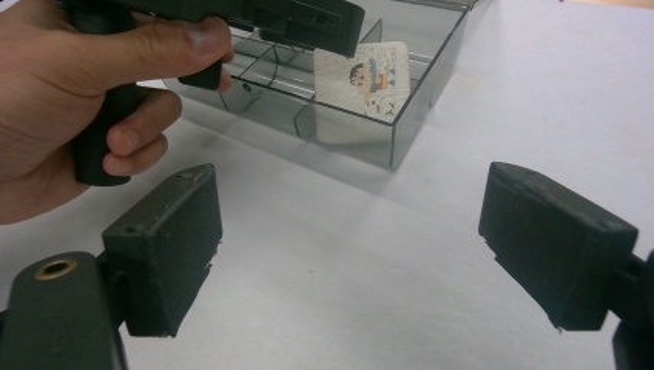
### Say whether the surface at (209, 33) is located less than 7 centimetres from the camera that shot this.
no

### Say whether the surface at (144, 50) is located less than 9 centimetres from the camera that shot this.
no

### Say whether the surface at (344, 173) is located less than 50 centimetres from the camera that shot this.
yes

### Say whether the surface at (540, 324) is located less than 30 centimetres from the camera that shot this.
yes

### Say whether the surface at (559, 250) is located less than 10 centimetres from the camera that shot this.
yes

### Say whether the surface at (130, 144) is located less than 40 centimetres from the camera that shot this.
yes

